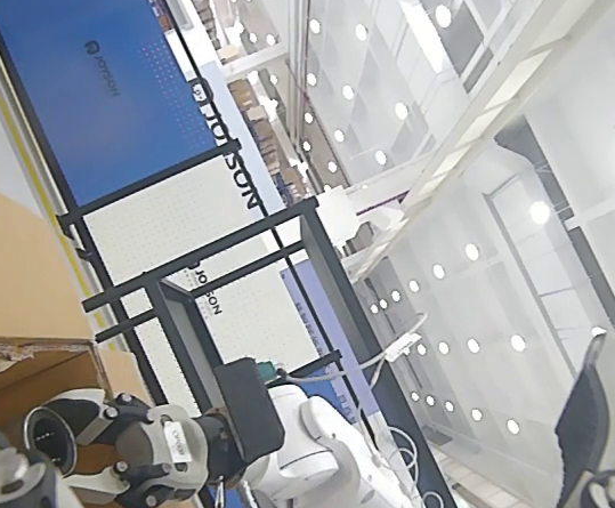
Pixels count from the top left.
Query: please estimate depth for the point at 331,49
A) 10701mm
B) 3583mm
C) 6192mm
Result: C
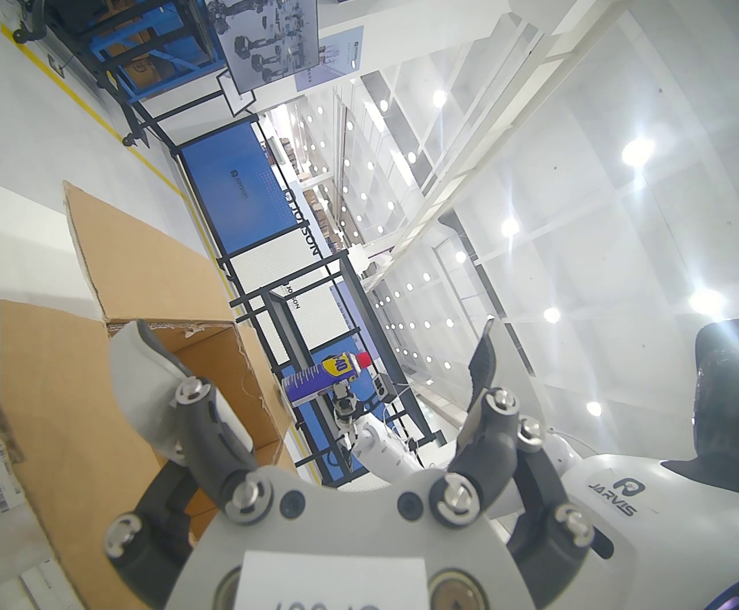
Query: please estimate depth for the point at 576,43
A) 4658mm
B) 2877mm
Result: B
